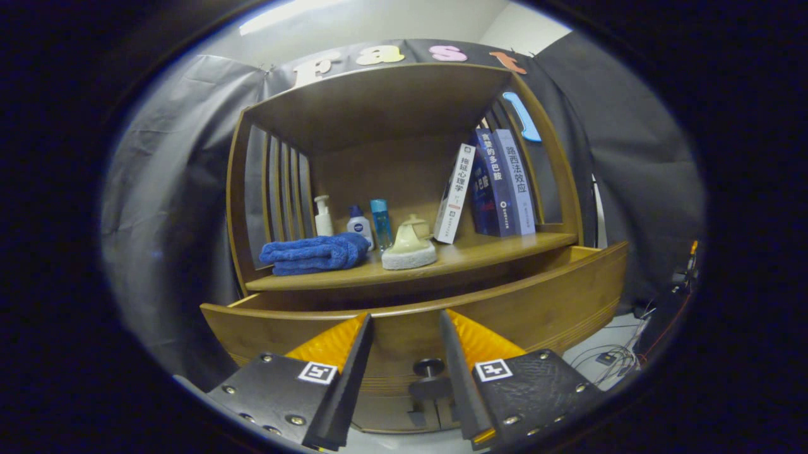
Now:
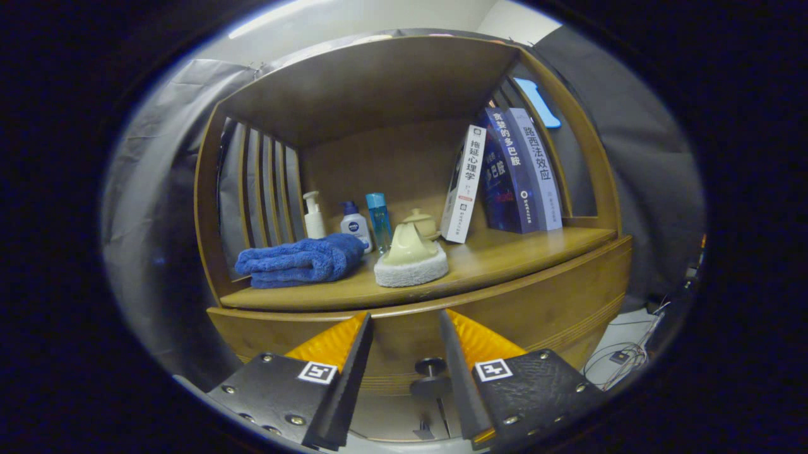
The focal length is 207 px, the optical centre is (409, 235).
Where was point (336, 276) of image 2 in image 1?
[349, 264]
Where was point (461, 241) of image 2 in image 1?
[449, 241]
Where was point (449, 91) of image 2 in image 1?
[446, 111]
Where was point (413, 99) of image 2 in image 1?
[414, 118]
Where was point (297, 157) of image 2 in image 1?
[308, 164]
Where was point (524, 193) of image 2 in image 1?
[503, 203]
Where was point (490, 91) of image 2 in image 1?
[483, 110]
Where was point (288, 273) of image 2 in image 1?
[309, 262]
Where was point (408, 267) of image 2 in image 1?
[407, 254]
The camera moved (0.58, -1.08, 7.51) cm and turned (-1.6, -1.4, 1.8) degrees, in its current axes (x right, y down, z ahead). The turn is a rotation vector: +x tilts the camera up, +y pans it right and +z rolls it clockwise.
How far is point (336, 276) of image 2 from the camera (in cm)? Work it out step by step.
Same point in image 1: (349, 264)
Lens distortion: too large to triangulate
Estimated depth ~ 23.4 cm
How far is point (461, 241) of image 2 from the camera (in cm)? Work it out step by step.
Same point in image 1: (449, 241)
Lens distortion: small
Without the rotation = (449, 241) rotated by (1.6, 1.4, -1.8) degrees = (454, 234)
Disparity in x = 454 - 461 = -7 px, too small to triangulate
Estimated depth ~ 34.0 cm
